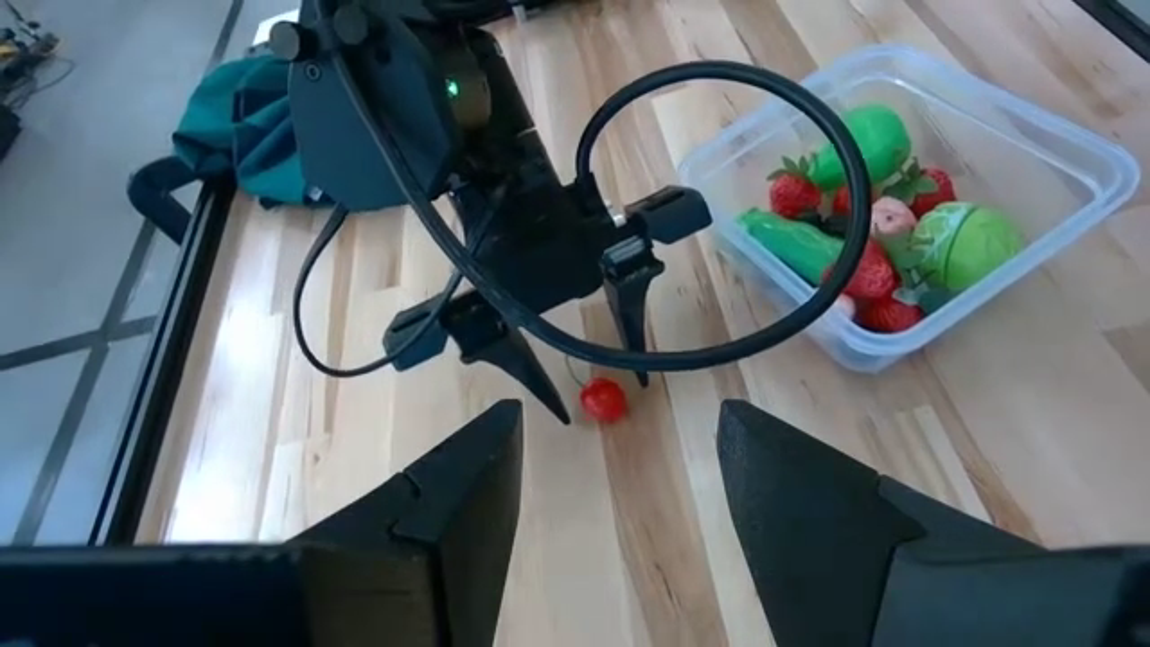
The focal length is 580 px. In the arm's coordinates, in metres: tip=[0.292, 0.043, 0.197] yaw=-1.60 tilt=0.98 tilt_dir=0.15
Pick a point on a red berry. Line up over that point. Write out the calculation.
Red berry: pixel (888, 315)
Where the gripper would land: (716, 610)
Gap right in the image ≈ 0.111 m
Gap up in the image ≈ 0.135 m
Image right, in the arm's axes = (cos(yaw), sin(yaw)) = (cos(-1.60), sin(-1.60)) = (-0.029, -1.000)
Image up, in the arm's axes = (-sin(yaw), cos(yaw)) = (1.000, -0.029)
Move = gap right · image right + gap up · image up = 0.111 · (-0.029, -1.000) + 0.135 · (1.000, -0.029) = (0.132, -0.115) m
Target = tip + move = (0.292, 0.043) + (0.132, -0.115) = (0.424, -0.072) m
Length of the move = √(0.132² + (-0.115)²) = 0.175 m
Lined up to begin with (within 0.02 m)? 0.175 ≥ 0.02, so no
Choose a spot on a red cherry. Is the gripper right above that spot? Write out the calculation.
Red cherry: pixel (601, 396)
Where the gripper would land: (716, 610)
Gap right in the image ≈ -0.048 m
Gap up in the image ≈ 0.112 m
Image right, in the arm's axes = (cos(yaw), sin(yaw)) = (cos(-1.60), sin(-1.60)) = (-0.029, -1.000)
Image up, in the arm's axes = (-sin(yaw), cos(yaw)) = (1.000, -0.029)
Move = gap right · image right + gap up · image up = -0.048 · (-0.029, -1.000) + 0.112 · (1.000, -0.029) = (0.113, 0.045) m
Target = tip + move = (0.292, 0.043) + (0.113, 0.045) = (0.405, 0.088) m
Length of the move = √(0.113² + 0.045²) = 0.122 m
Lined up (within 0.02 m)? 0.122 ≥ 0.02, so no
